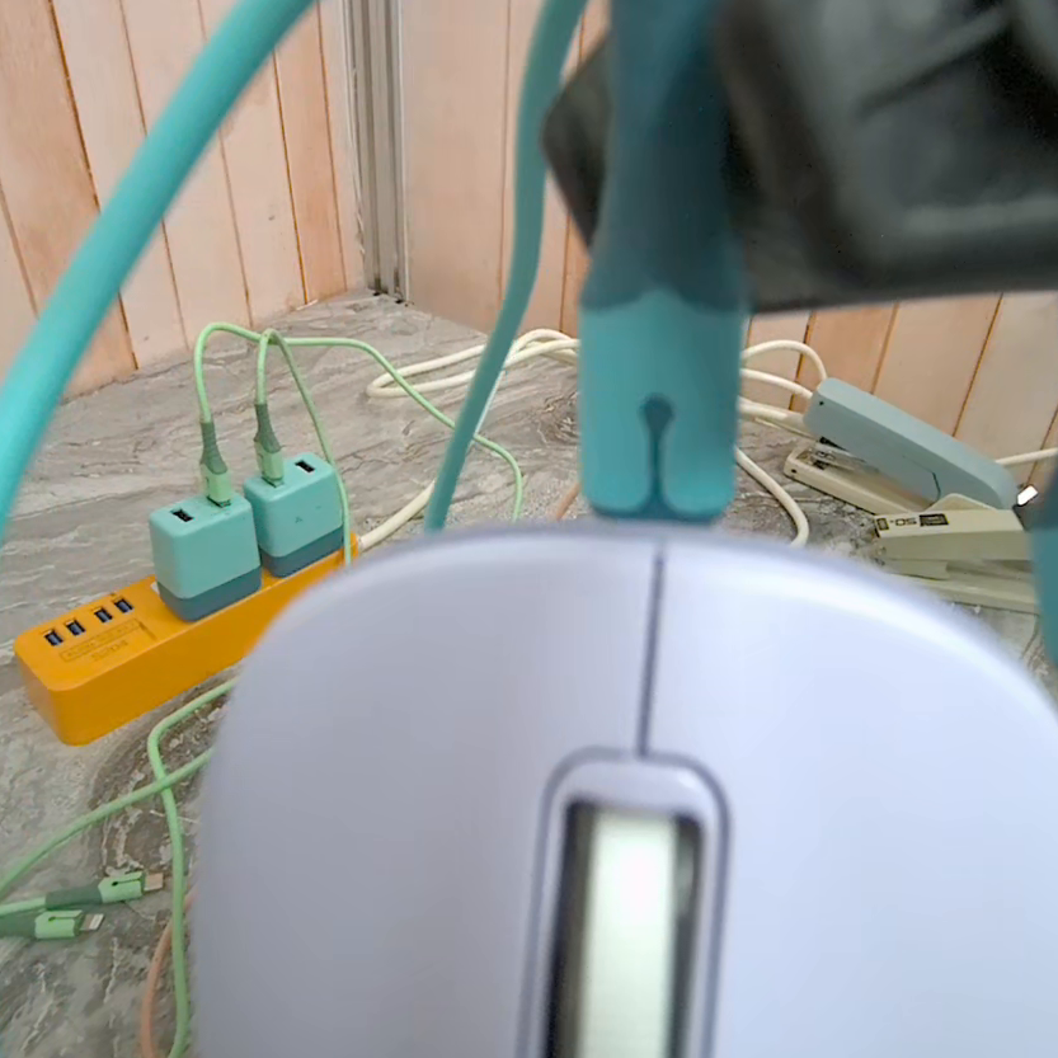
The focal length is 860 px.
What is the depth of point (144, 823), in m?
0.340
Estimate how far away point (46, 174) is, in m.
0.589
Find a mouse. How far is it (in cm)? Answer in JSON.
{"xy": [774, 1024], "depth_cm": 5.4}
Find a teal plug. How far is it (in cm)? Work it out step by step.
Location: (206, 558)
Edges: (196, 498), (214, 611)
Size in pixels = √((214 − 196)² + (611 − 498)²) = 114 px
Actual size ≈ 4.8 cm
Distance = focal length × actual size ÷ size in pixels = 860 × 4.8 ÷ 114 = 36.2 cm
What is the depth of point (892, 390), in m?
0.690
